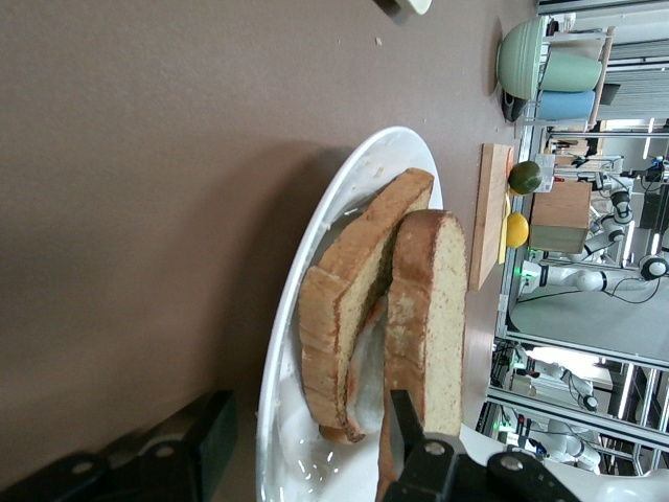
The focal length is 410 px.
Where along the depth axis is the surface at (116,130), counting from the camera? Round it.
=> 0.11 m
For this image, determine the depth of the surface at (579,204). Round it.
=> 2.56 m
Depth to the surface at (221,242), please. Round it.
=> 0.14 m
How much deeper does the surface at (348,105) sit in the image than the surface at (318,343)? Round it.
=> 0.05 m
